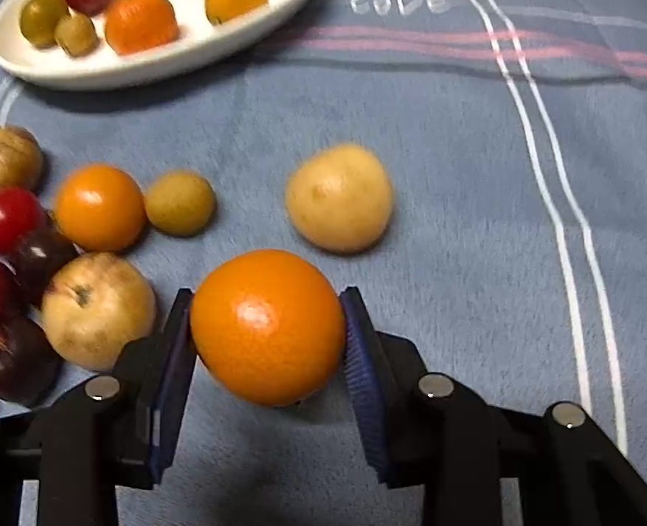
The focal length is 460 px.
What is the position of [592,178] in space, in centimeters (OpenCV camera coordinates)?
(12.6, -3.4, 18.3)

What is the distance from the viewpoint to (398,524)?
123 mm

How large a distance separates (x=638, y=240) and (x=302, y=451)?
16.0cm

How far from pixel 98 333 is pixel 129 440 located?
7.3 cm

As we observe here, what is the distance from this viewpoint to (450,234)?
0.569ft

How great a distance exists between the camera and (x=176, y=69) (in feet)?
0.682

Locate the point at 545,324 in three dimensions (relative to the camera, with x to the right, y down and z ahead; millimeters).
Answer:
(81, 25, 152)

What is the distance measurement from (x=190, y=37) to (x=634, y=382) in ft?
0.944

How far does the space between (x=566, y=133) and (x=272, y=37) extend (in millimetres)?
173

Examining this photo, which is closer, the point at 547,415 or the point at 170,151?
the point at 547,415

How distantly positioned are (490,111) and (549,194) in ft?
0.175

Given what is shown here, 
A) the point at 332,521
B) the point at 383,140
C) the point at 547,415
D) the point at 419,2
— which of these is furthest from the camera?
the point at 419,2

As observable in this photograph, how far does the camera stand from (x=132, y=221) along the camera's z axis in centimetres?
16.3

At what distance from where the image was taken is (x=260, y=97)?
8.45 inches

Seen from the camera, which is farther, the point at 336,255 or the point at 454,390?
the point at 336,255

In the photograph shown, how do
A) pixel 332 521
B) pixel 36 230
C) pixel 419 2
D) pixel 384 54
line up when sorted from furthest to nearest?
pixel 419 2 → pixel 384 54 → pixel 36 230 → pixel 332 521

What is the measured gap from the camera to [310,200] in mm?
154

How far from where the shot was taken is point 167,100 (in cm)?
21.9

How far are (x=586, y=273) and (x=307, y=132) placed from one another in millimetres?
138

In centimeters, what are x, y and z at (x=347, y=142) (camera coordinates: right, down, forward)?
(1.1, -5.4, 19.9)

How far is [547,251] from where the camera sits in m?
0.166

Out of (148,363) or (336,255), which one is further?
(336,255)

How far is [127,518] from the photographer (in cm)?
12.2
